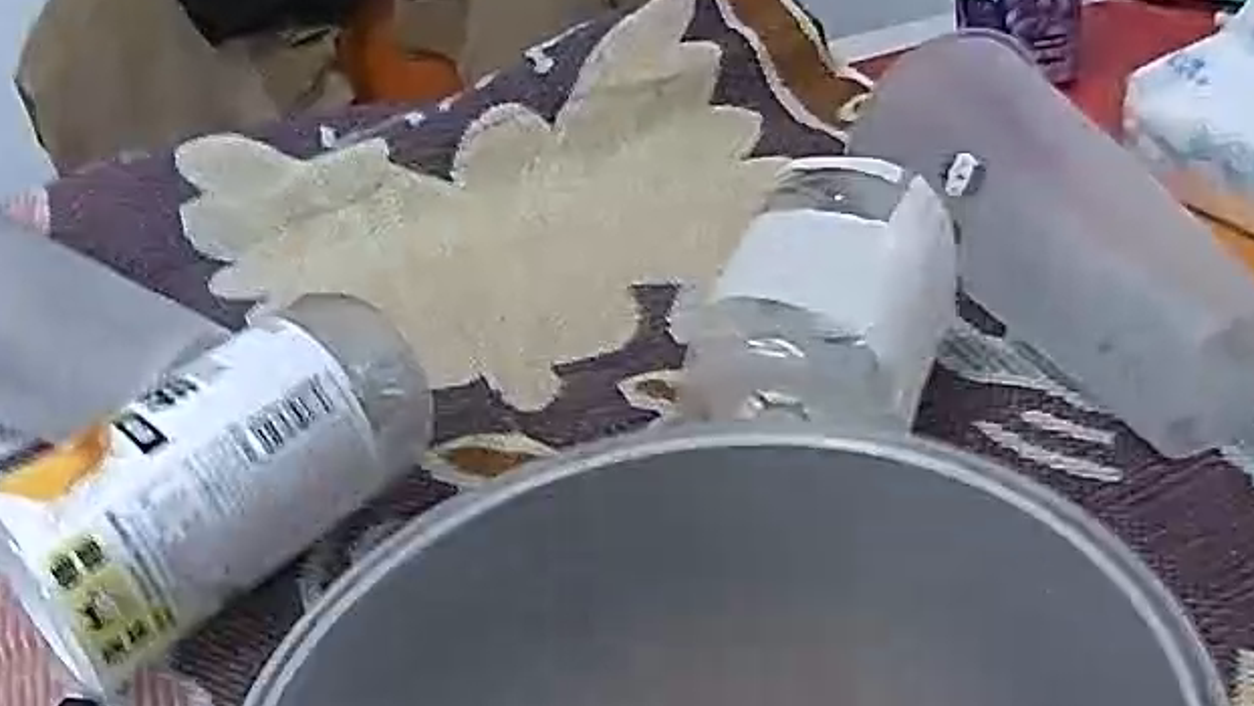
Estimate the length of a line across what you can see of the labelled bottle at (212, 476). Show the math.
Physical size ≈ 6.1 cm
Edges: (145, 389), (282, 566)
Apparent size = √((282 - 145)² + (566 - 389)²) = 224 px
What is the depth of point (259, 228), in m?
0.525
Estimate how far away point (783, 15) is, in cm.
60.8
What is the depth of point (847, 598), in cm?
13.4
